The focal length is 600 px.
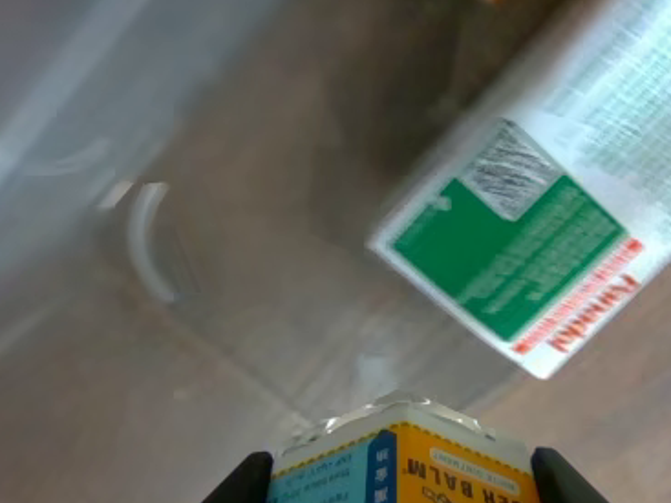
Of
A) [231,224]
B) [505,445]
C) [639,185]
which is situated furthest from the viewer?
[231,224]

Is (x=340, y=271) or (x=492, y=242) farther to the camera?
(x=340, y=271)

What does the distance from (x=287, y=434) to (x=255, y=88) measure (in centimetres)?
9.8

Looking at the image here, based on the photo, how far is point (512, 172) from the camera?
0.110 meters

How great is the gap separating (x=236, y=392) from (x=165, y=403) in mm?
21

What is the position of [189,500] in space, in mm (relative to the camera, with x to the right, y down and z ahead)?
(-45, 78, 189)

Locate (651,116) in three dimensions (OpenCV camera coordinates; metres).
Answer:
(0.058, -0.025, 0.103)

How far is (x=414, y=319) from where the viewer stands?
15.9cm

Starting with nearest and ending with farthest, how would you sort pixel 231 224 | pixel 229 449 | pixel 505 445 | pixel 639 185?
pixel 505 445 → pixel 639 185 → pixel 231 224 → pixel 229 449

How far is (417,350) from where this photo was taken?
162 mm

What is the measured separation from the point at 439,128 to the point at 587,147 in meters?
0.042

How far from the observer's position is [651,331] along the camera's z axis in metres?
0.154

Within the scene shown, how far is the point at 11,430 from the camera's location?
0.608ft

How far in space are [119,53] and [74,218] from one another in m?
0.043

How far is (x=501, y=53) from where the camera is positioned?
0.133m

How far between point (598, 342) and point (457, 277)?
0.065 metres

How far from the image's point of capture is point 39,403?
7.12 inches

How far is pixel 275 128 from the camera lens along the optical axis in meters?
0.145

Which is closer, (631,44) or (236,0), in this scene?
(631,44)

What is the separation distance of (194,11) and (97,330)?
88 mm

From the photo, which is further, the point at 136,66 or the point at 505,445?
the point at 136,66

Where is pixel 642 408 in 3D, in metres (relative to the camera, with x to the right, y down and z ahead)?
(0.090, 0.046, 0.163)

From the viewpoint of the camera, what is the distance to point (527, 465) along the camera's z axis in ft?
0.275
